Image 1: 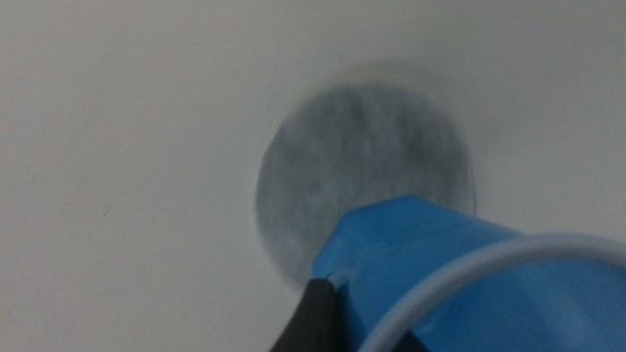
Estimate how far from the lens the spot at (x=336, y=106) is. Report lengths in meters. By my estimate, the spot at (x=336, y=106) is 0.208 meters from the camera.
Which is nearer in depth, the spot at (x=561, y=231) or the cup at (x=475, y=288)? Weighing the spot at (x=561, y=231) against the cup at (x=475, y=288) for camera distance, the nearer is the cup at (x=475, y=288).
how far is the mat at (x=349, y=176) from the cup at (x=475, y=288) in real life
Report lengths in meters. The real-world distance between the cup at (x=475, y=288) and the mat at (x=349, y=176) is approximately 0.065 meters.
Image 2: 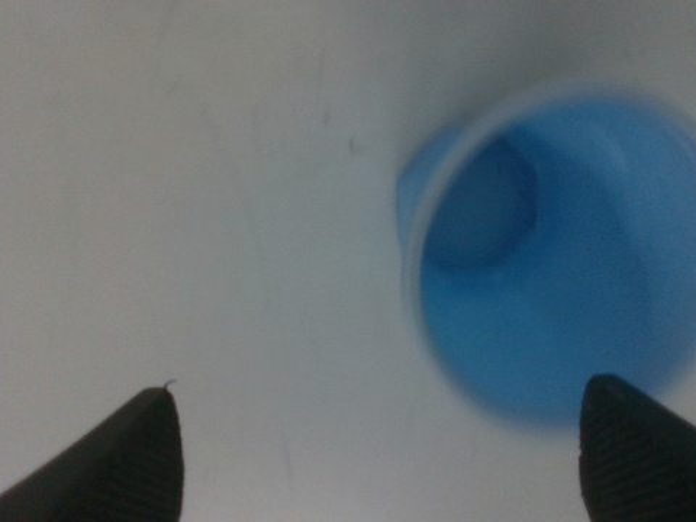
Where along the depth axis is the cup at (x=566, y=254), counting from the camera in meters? The depth of the cup at (x=566, y=254) is 0.202 meters.
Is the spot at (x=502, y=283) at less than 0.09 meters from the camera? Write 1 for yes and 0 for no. 0
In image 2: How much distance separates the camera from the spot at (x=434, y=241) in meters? The spot at (x=434, y=241) is at a depth of 0.206 meters.
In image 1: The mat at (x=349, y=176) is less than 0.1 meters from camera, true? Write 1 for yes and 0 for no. 0
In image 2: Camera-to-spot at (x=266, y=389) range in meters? The camera is separated from the spot at (x=266, y=389) by 0.213 meters.
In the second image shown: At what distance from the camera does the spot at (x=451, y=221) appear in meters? In camera coordinates, the spot at (x=451, y=221) has a depth of 0.204 meters.
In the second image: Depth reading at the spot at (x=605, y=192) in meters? Seen from the camera, the spot at (x=605, y=192) lies at a depth of 0.194 meters.
